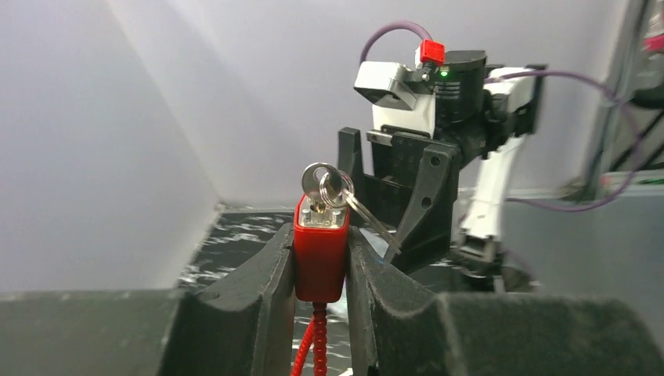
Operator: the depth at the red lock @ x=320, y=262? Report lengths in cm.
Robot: Around 11 centimetres.
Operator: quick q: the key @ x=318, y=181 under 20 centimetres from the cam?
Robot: yes
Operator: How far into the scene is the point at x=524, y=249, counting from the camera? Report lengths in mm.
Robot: It's roughly 729 millimetres from the lens.
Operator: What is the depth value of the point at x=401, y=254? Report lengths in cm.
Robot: Its depth is about 26 centimetres.
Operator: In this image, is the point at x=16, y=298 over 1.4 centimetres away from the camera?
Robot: yes
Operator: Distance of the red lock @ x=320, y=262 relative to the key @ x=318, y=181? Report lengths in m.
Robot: approx 0.03 metres
